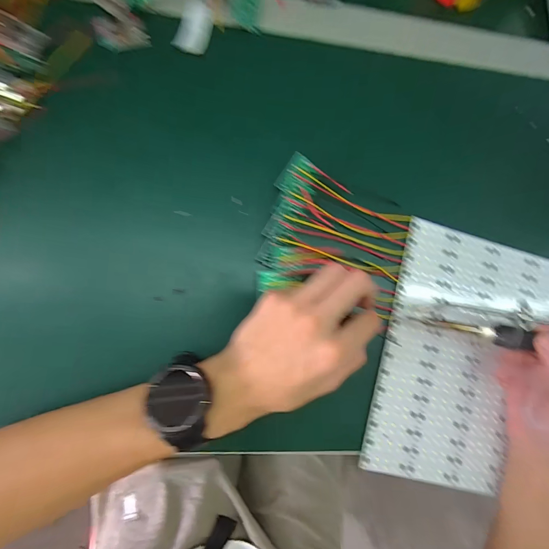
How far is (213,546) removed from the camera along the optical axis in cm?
36.8

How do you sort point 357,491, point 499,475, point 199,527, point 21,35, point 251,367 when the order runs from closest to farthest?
point 251,367, point 21,35, point 499,475, point 199,527, point 357,491

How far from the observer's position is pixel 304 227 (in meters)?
0.291

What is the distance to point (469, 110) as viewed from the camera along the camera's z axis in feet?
1.244

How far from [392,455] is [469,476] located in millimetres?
82

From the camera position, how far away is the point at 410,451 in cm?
29.7

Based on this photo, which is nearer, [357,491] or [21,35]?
[21,35]

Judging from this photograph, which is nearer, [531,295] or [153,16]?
[153,16]

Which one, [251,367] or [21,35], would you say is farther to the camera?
[21,35]

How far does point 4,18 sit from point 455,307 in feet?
1.539

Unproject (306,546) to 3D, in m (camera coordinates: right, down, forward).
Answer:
(0.039, 0.330, 0.390)

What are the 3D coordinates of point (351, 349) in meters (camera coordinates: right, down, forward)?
(0.056, 0.055, 0.237)

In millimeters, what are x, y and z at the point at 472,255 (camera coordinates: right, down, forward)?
(198, -18, 322)

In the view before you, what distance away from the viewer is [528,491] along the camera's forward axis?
279mm

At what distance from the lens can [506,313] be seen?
0.272 metres

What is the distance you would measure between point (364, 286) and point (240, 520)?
1.101 ft

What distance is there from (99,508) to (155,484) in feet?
0.430

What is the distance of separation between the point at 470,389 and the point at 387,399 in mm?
86

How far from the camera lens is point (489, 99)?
36.8 cm

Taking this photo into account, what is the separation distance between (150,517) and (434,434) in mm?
330

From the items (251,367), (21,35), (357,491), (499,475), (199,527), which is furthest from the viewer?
(357,491)

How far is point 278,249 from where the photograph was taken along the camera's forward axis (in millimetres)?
280

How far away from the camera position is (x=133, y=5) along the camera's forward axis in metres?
0.291
